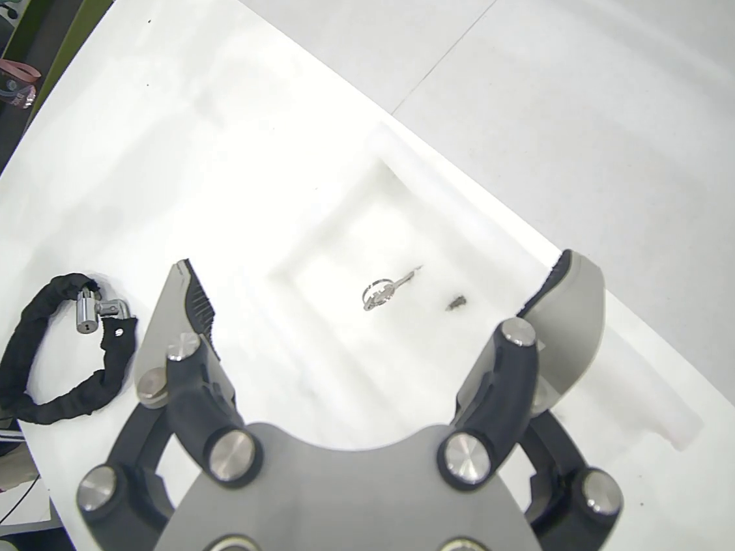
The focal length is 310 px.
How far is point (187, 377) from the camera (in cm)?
7.5
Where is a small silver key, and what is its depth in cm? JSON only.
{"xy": [387, 290], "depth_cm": 23.2}
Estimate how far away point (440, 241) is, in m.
0.227
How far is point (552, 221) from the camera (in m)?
0.737
